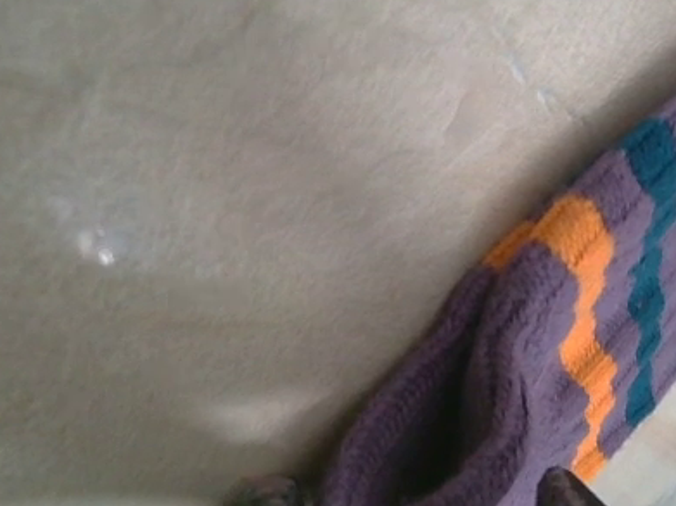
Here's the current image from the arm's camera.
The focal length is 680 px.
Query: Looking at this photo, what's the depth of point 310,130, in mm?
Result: 68 millimetres
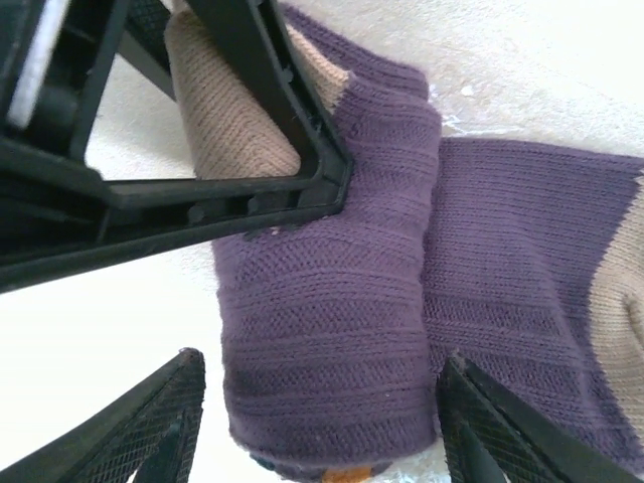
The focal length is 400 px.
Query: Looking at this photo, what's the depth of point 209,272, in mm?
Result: 129 millimetres
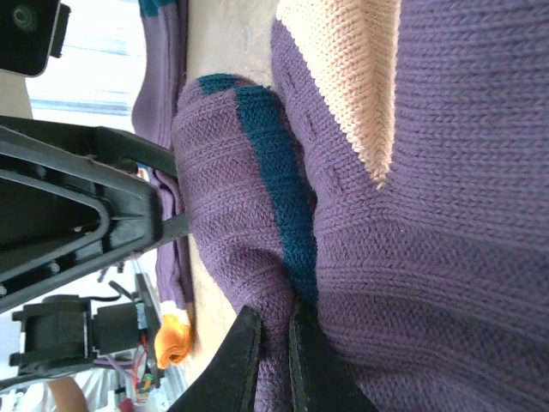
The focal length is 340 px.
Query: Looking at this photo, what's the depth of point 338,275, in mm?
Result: 78 millimetres
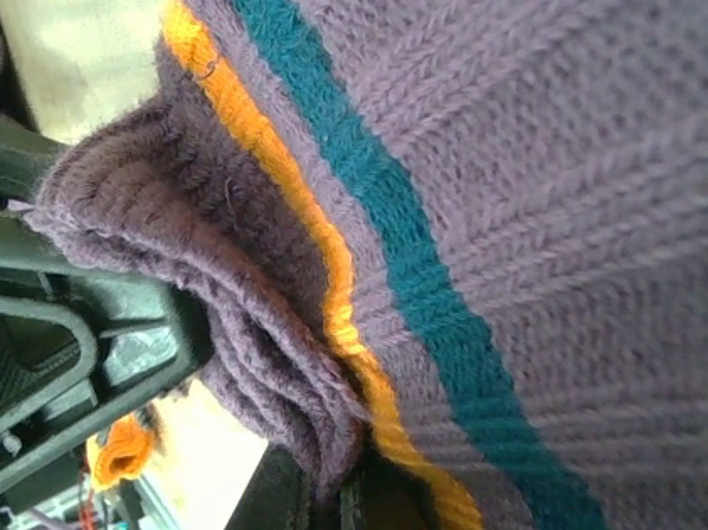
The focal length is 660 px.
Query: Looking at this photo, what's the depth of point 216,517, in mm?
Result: 226 millimetres
